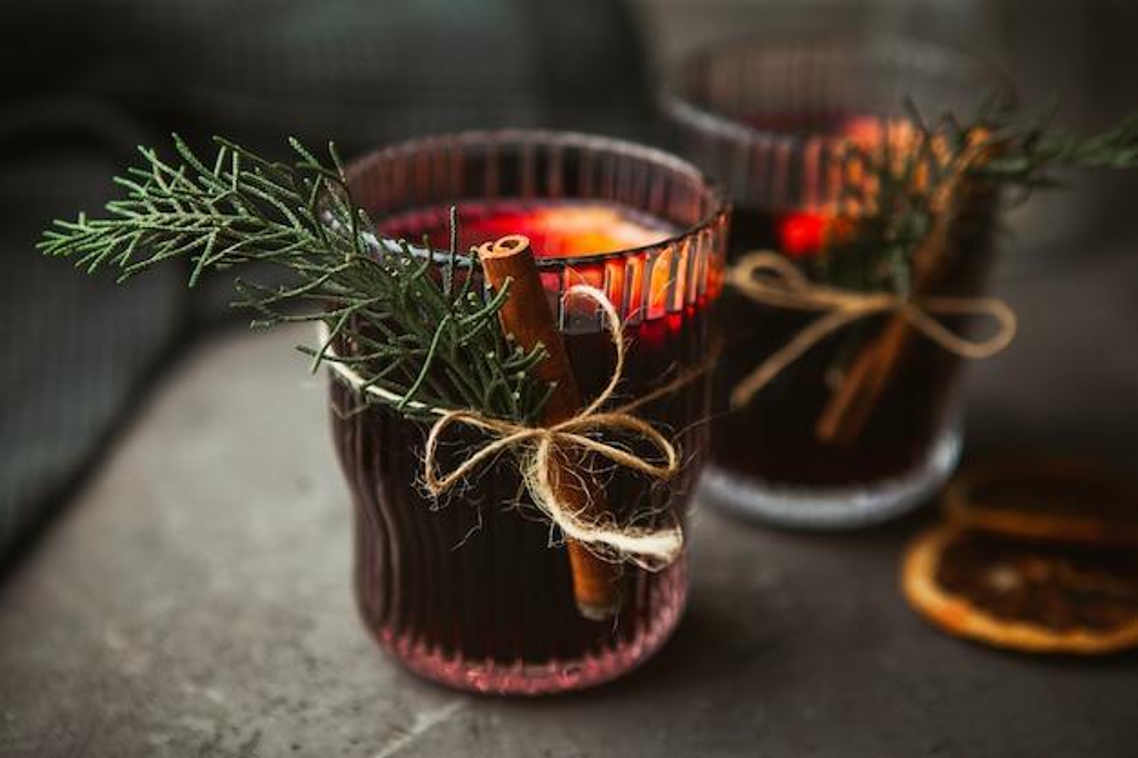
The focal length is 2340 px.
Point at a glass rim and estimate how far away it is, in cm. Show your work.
Location: (551, 139)
Edge pixels: (344, 171), (729, 193)
Size in pixels = sqrt((729 - 344)**2 + (193 - 171)**2) = 386 px
Real size ~ 8.7 cm
Distance = focal length * real size / size in pixels = 2340 * 8.7 / 386 = 52.7 cm
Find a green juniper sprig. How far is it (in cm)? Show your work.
Location: (326, 268)
Edge pixels: (115, 180), (548, 388)
Size in pixels = sqrt((548 - 115)**2 + (388 - 180)**2) = 480 px
Real size ~ 9.4 cm
Distance = focal length * real size / size in pixels = 2340 * 9.4 / 480 = 45.8 cm
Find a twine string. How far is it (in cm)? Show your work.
Location: (559, 449)
Edge pixels: (326, 355), (682, 533)
Size in pixels = sqrt((682 - 326)**2 + (533 - 355)**2) = 398 px
Real size ~ 8.0 cm
Distance = focal length * real size / size in pixels = 2340 * 8.0 / 398 = 47.0 cm
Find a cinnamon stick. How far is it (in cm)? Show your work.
Location: (559, 409)
Edge pixels: (511, 235), (609, 617)
Size in pixels = sqrt((609 - 511)**2 + (617 - 235)**2) = 394 px
Real size ~ 7.8 cm
Distance = focal length * real size / size in pixels = 2340 * 7.8 / 394 = 46.3 cm
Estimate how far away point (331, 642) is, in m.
0.532
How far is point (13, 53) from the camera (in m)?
0.695
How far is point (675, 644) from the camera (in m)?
0.535
